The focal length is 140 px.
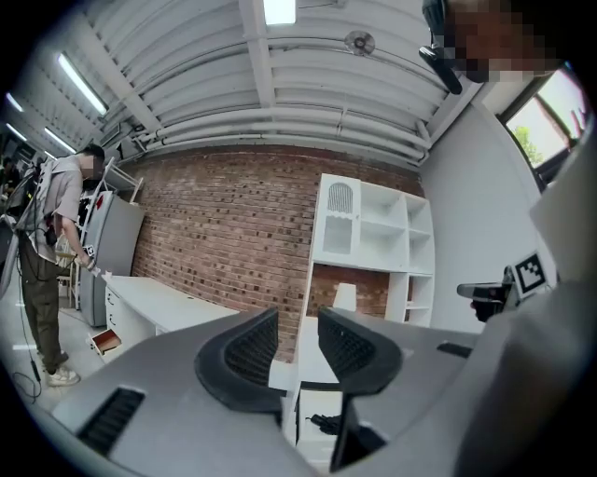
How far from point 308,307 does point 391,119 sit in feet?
7.280

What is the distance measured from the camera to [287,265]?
3.879 feet

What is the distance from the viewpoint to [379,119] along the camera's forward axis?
1.232 m

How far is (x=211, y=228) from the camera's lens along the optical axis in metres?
1.274

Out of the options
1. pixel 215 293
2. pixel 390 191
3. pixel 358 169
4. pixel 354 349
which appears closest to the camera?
pixel 354 349

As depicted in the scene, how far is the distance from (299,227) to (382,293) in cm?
96.2

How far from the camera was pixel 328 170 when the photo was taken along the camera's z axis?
140.3 centimetres

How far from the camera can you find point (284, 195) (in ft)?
4.385

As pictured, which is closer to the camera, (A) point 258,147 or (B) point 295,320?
(B) point 295,320

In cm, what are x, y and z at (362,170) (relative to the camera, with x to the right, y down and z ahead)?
(71.5, -74.4, 140.6)

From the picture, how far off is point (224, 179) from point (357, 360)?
5.744ft

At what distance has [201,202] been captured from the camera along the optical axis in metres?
1.348

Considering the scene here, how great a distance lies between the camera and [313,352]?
24.48 inches

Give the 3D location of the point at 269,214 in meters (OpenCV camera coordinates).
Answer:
(-0.270, -0.214, 1.291)

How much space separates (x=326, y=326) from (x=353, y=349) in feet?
0.107

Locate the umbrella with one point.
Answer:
(326,424)

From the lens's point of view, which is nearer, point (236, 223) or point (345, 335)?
point (345, 335)

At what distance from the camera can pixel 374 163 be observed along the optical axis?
1437mm
